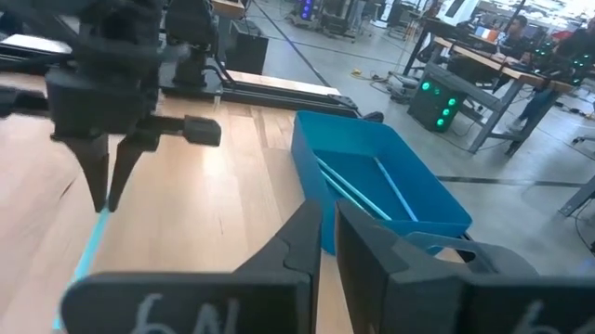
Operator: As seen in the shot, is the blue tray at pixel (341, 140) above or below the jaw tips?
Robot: In the shot, the blue tray at pixel (341, 140) is above the jaw tips.
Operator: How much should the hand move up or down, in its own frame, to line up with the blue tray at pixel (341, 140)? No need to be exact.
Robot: Move 9 centimetres down.
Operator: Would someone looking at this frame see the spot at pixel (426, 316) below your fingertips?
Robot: Yes.
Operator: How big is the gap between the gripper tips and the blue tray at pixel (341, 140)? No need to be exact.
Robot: It's 45 centimetres.
